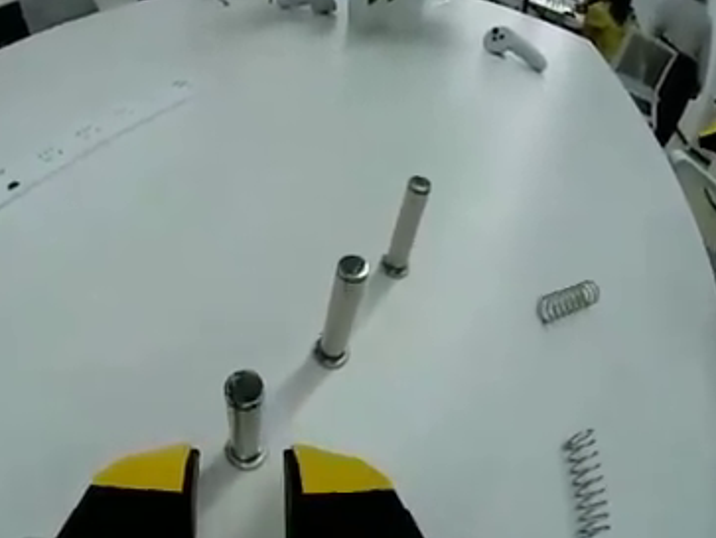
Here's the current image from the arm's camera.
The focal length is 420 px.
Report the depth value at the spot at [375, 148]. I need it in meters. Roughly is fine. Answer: 0.34 m
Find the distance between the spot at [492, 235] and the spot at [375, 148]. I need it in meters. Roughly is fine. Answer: 0.12 m
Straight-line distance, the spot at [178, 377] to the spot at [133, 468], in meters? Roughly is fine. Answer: 0.10 m
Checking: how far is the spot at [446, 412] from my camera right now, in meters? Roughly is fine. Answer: 0.18 m
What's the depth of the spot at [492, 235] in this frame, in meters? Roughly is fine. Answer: 0.28 m
